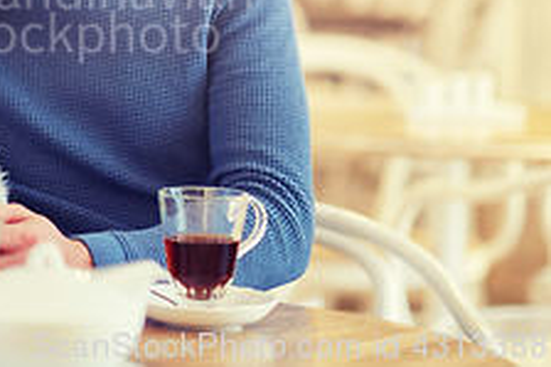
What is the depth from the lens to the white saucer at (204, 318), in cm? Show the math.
Opposite edges: (147, 301), (275, 307)
Physical span across the view ~ 9.0 cm
Apparent span = sqrt((275 - 147)**2 + (307 - 301)**2) = 128 px
Focal length ~ 3560 px
Distance from the camera = focal length * physical span / apparent span = 3560 * 9.0 / 128 = 250.3 cm
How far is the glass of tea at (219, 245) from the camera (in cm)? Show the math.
Opposite edges: (212, 186), (212, 305)
Physical span across the view ~ 8.4 cm
Apparent span = 305 - 186 = 119 px
Distance from the camera = focal length * physical span / apparent span = 3560 * 8.4 / 119 = 251.3 cm
